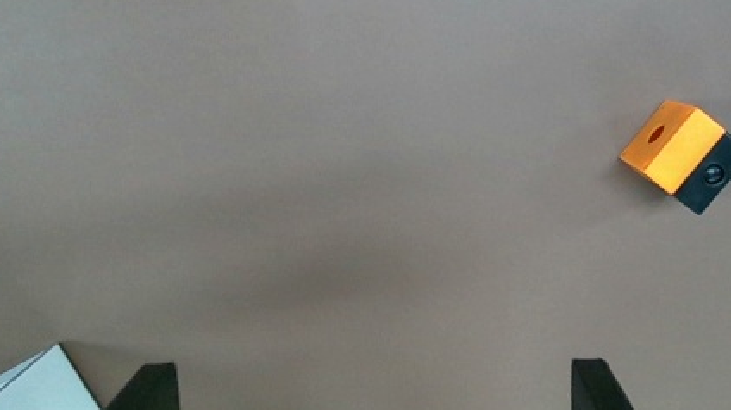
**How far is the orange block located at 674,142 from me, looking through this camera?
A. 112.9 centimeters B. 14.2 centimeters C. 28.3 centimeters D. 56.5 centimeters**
D.

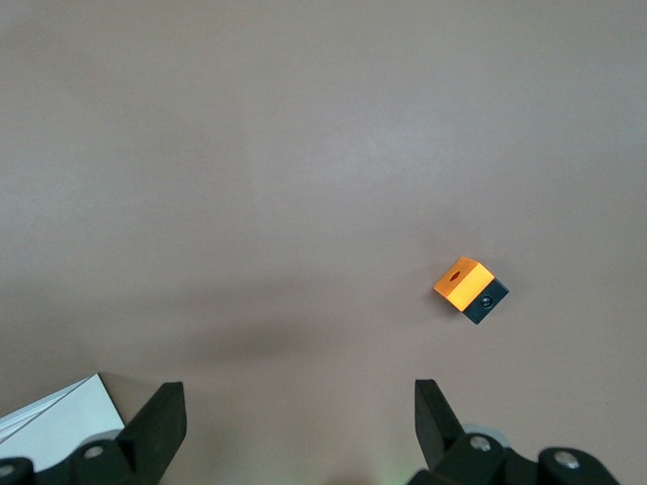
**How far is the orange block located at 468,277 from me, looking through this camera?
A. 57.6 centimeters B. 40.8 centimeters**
A.

